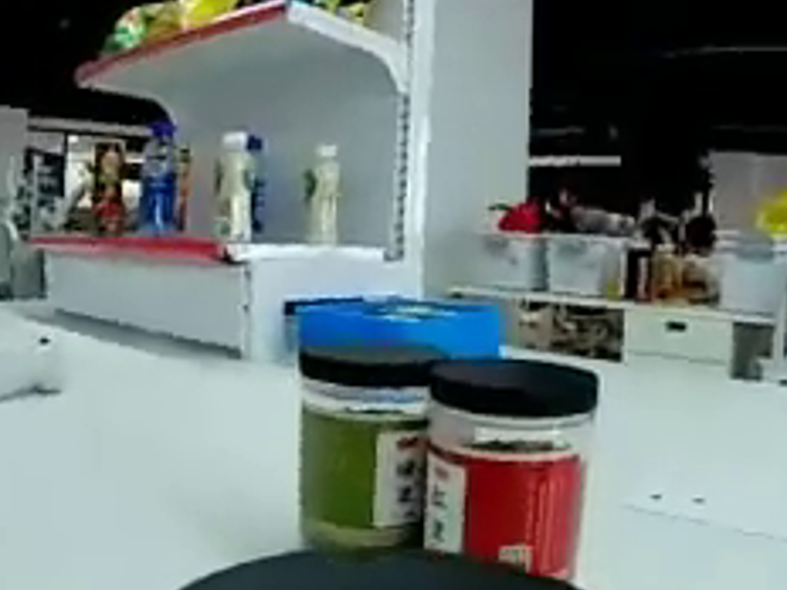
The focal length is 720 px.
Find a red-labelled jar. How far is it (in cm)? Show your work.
Pixel: (510, 422)
Opposite edges: (428, 454), (583, 474)
Apparent size = √((583 - 428)² + (474 - 454)²) = 156 px
Physical size ≈ 7.5 cm
Depth = focal length × physical size / apparent size = 720 × 7.5 / 156 = 34.6 cm
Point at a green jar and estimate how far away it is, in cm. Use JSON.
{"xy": [368, 391], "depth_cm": 36.8}
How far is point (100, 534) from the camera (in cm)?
40.2
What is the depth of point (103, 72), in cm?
135.3
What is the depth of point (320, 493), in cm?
38.1
